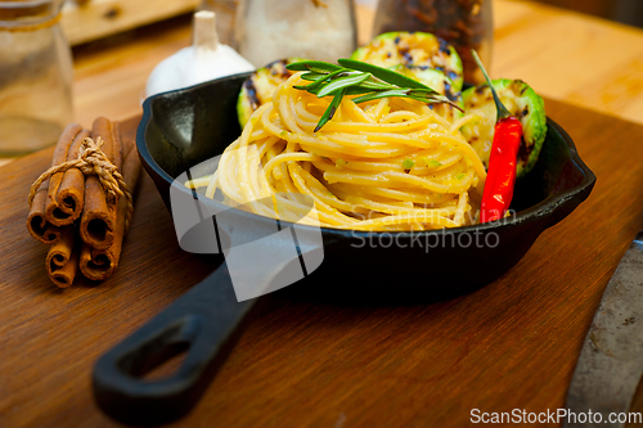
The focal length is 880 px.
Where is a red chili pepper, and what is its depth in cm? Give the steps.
Position in the image: (500, 160)
Edges: (475, 52), (498, 219)
Apparent size = √((498 − 475)² + (219 − 52)²) = 169 px
Actual size ≈ 6.7 cm
Depth = focal length × actual size / apparent size = 880 × 6.7 / 169 = 34.9 cm
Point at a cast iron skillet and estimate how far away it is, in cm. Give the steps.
Position in the image: (344, 255)
Edges: (97, 363), (594, 181)
Apparent size = √((594 − 97)² + (363 − 181)²) = 529 px
Actual size ≈ 17.5 cm
Depth = focal length × actual size / apparent size = 880 × 17.5 / 529 = 29.1 cm
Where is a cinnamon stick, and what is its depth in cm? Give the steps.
Position in the image: (112, 253)
Edges: (94, 279), (135, 145)
Apparent size = √((135 − 94)² + (279 − 145)²) = 140 px
Actual size ≈ 5.1 cm
Depth = focal length × actual size / apparent size = 880 × 5.1 / 140 = 32.1 cm
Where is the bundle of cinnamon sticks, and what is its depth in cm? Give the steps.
Position in the image: (84, 205)
Edges: (66, 287), (102, 117)
Apparent size = √((102 − 66)² + (287 − 117)²) = 174 px
Actual size ≈ 6.3 cm
Depth = focal length × actual size / apparent size = 880 × 6.3 / 174 = 31.9 cm
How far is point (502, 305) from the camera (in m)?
0.319
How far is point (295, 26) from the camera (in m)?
0.459
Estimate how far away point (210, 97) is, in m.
0.377
